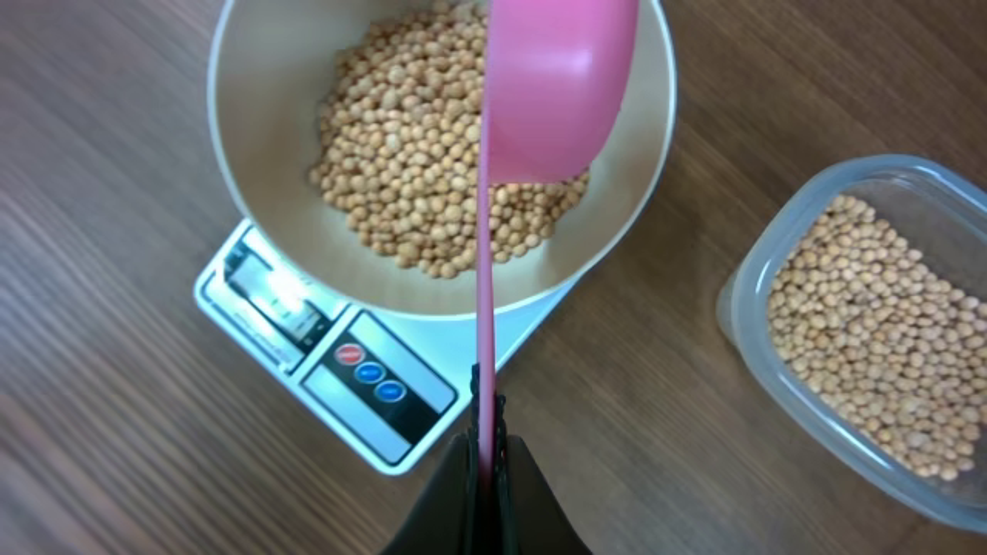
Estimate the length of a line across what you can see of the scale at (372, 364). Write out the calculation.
Actual size ≈ 15.1 cm
Edges: (236, 227), (453, 419)
Size in pixels = √((453 - 236)² + (419 - 227)²) = 290 px
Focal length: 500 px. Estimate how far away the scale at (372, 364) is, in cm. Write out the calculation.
Depth = focal length · actual size / size in pixels = 500 · 15.1 / 290 = 26.0 cm
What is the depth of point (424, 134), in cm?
21.7
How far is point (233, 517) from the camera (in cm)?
27.5
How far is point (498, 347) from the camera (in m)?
0.25
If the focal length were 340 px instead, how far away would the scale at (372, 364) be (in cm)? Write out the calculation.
Depth = focal length · actual size / size in pixels = 340 · 15.1 / 290 = 17.7 cm
